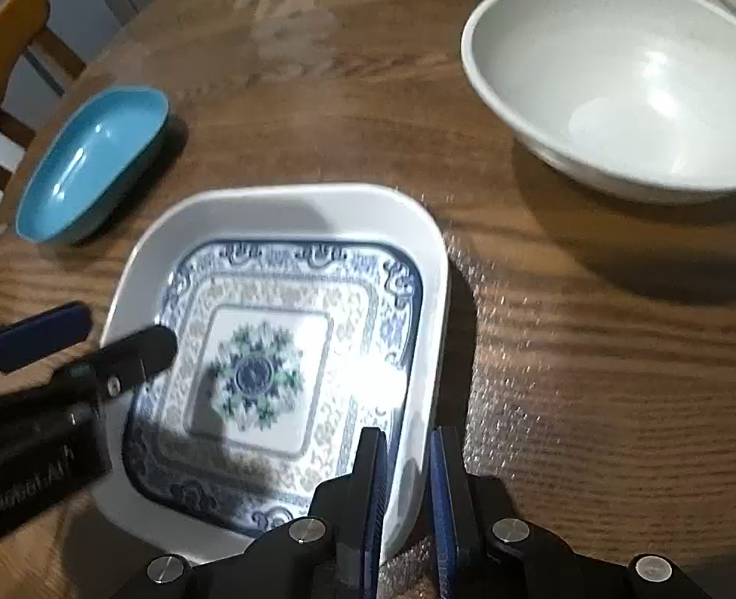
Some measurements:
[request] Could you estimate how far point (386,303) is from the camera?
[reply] ~168 mm.
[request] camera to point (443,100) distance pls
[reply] ~225 mm.
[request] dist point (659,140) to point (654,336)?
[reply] ~96 mm.
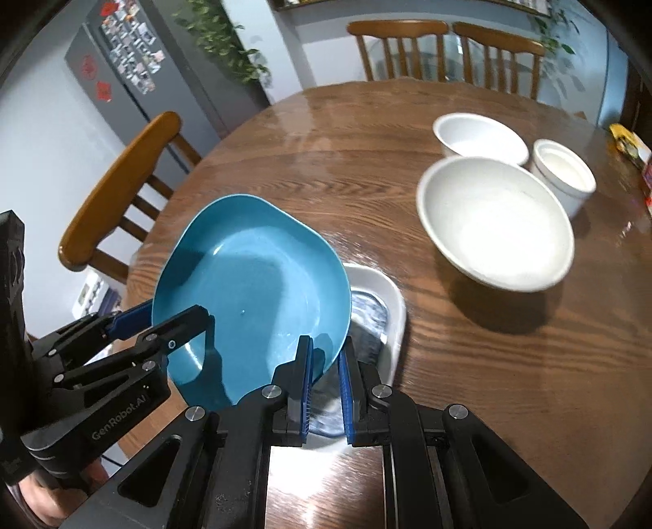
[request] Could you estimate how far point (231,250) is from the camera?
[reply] ~159 mm.
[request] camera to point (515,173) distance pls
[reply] ~170 mm.
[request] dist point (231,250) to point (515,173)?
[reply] ~256 mm.
